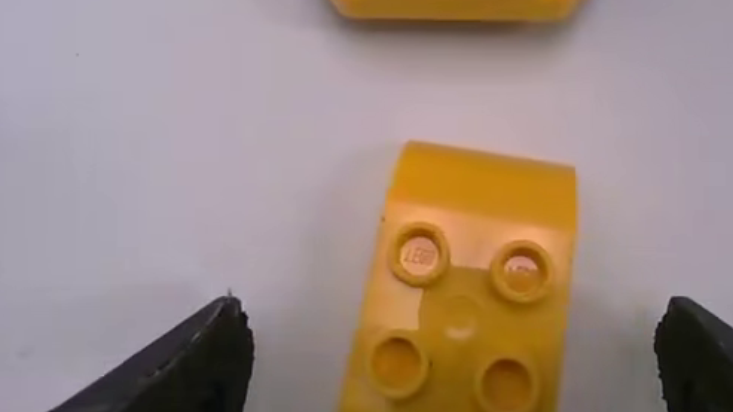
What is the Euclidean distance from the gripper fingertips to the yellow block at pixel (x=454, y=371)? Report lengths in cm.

Looks like 1.2 centimetres.

